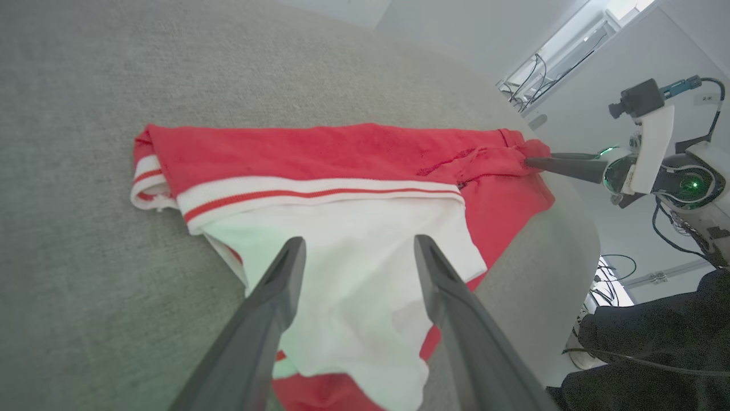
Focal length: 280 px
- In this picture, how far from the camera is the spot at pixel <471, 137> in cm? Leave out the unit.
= 34
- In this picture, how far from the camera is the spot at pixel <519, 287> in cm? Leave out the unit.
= 27
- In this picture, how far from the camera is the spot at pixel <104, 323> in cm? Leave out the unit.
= 11
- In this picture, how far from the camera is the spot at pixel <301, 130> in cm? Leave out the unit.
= 20
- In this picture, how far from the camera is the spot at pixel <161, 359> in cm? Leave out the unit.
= 11
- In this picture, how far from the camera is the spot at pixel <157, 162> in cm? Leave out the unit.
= 14
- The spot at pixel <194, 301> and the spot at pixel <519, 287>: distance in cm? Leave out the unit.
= 27
